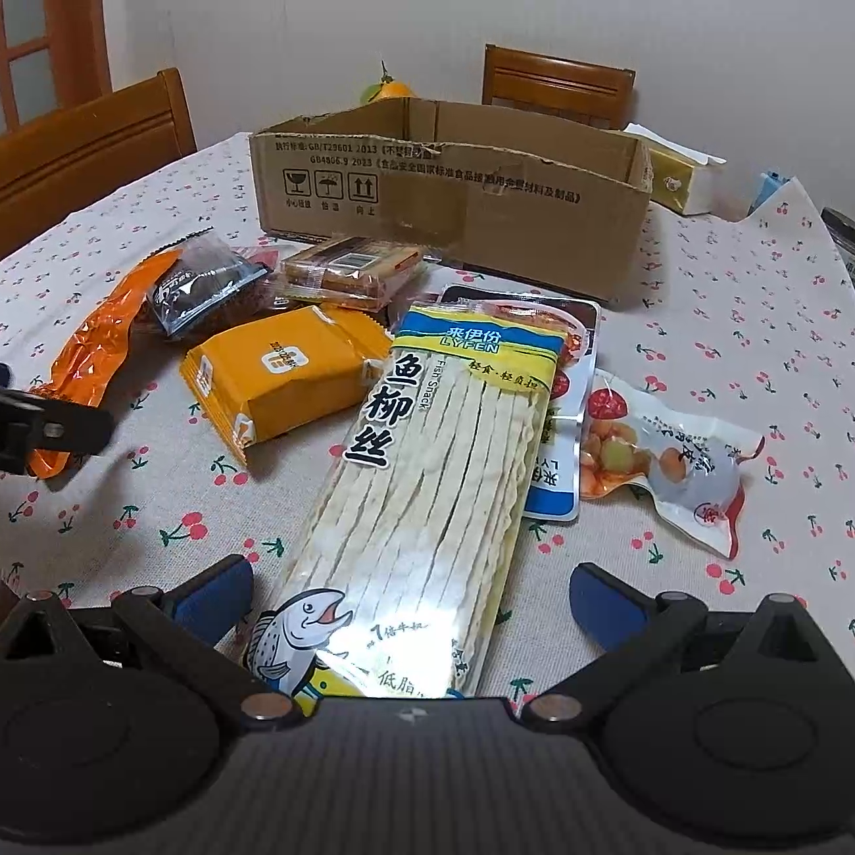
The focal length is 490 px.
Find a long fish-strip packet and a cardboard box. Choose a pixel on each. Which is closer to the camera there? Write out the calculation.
Long fish-strip packet: pixel (390, 586), depth ≈ 13.6 cm
Cardboard box: pixel (533, 197), depth ≈ 23.6 cm
Depths: 13.6 < 23.6
Closer: long fish-strip packet
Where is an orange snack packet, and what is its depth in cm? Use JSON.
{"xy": [263, 378], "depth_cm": 17.2}
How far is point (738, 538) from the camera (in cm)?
16.3
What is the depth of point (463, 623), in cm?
12.8
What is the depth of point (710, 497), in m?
0.160
